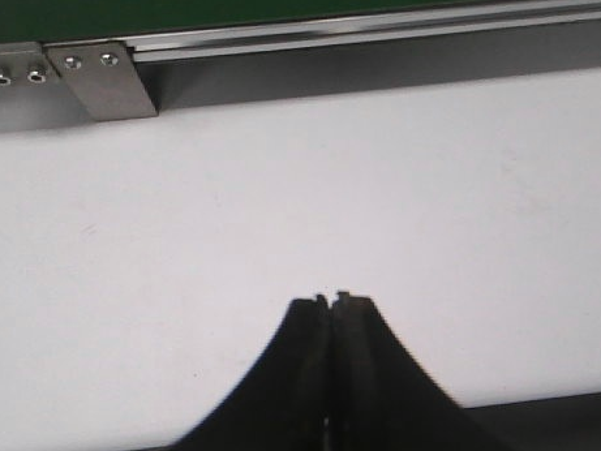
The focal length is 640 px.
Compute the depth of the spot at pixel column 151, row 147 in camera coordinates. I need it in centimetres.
34.1 centimetres.
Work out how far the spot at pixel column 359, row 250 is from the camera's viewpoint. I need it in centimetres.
32.3 centimetres.
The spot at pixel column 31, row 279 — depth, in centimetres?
32.1 centimetres.
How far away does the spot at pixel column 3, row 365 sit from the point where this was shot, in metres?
0.309 metres.
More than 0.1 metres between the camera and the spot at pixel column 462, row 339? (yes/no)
Yes.
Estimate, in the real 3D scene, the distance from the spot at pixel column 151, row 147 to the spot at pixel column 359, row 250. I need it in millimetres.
122 millimetres.
